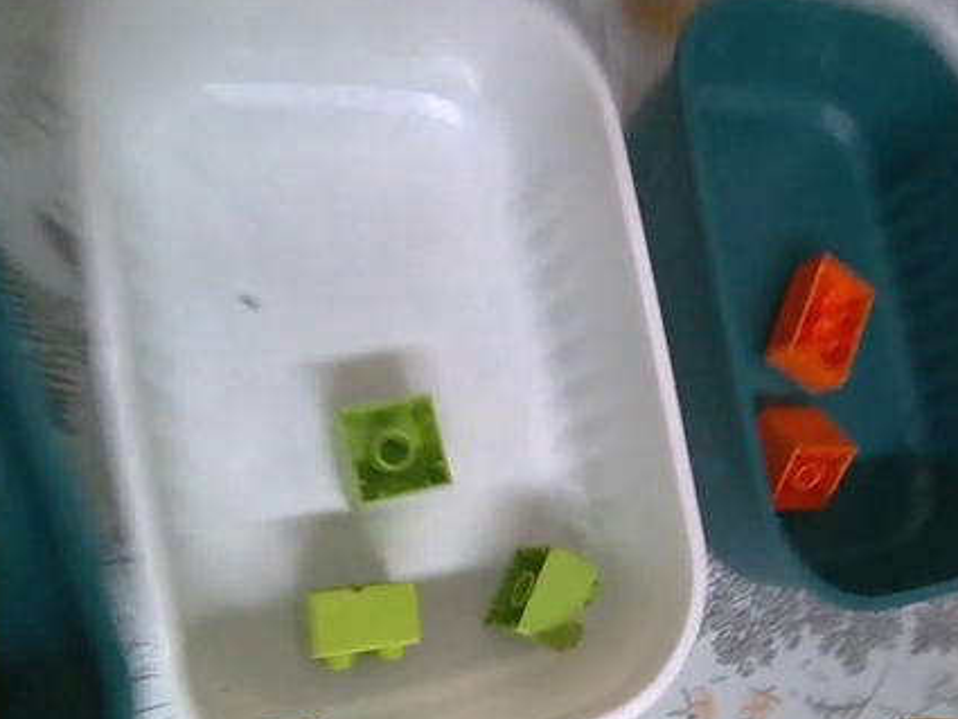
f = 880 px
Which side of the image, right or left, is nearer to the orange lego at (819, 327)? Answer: Right
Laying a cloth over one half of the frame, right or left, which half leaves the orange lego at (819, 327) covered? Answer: Right
